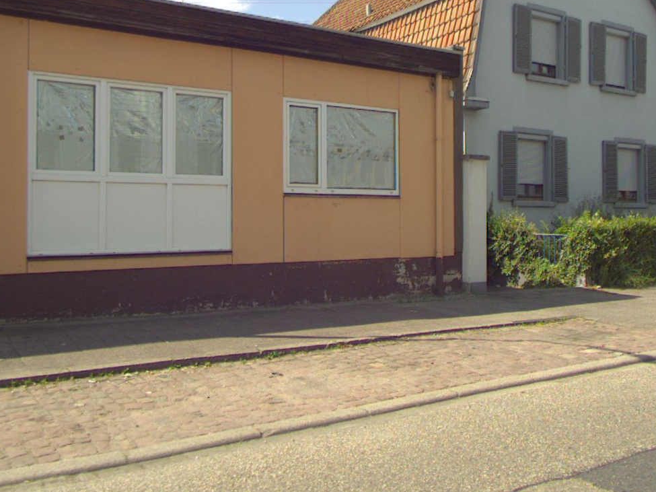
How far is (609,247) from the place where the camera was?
13.8 metres

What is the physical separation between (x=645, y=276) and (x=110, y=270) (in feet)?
36.0

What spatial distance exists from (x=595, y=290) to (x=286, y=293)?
227 inches

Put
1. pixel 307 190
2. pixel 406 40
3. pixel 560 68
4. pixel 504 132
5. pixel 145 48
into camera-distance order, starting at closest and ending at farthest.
1. pixel 145 48
2. pixel 307 190
3. pixel 406 40
4. pixel 504 132
5. pixel 560 68

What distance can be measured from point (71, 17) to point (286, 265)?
4.45 meters

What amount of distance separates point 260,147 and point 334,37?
81.8 inches

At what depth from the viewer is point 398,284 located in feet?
36.6

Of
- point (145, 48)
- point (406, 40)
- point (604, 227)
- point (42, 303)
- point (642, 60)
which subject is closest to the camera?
point (42, 303)

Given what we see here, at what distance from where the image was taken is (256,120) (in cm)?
944

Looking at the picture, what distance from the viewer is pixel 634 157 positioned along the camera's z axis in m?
20.0

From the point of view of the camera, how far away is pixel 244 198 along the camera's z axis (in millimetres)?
9403

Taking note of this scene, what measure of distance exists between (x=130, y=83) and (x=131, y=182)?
124 cm

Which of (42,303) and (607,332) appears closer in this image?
(42,303)

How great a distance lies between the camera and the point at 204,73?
8.93 m

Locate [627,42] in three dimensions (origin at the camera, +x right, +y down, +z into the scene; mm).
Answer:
(8641, -5699, 19503)

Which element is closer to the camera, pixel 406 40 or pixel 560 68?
pixel 406 40

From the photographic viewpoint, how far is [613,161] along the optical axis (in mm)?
19547

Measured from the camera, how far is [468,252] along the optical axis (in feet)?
39.0

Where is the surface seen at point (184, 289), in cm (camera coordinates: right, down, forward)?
(-196, 56, 893)

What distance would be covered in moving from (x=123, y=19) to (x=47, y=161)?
2033 millimetres

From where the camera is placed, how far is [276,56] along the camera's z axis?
959 cm

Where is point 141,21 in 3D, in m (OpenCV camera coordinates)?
(-2.44, -2.81, 8.34)

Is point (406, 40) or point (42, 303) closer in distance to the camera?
point (42, 303)
